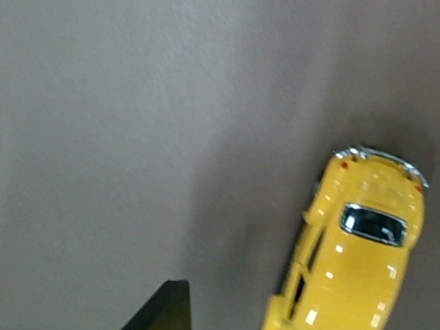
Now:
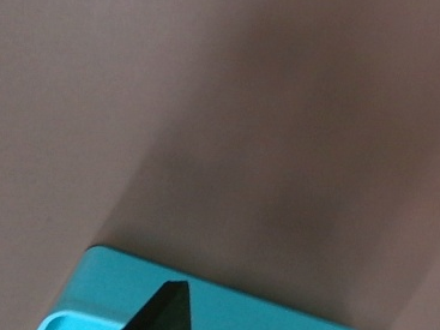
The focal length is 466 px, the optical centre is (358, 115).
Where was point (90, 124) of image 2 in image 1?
out of view
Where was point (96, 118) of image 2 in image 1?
out of view
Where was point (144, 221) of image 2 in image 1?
[45, 319]
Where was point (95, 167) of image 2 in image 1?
out of view
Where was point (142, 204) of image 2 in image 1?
[30, 285]
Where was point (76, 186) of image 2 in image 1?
out of view
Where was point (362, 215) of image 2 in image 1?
out of view
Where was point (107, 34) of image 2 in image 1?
out of view
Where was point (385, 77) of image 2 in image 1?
out of view
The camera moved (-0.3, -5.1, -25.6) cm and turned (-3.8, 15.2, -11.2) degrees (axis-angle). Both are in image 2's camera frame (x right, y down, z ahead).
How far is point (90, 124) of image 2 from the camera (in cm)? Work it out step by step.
Match in image 1: out of view, so can't triangulate
Estimated depth ≈ 37.7 cm
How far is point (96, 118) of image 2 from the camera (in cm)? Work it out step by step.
Match in image 1: out of view, so can't triangulate
Estimated depth ≈ 37.7 cm
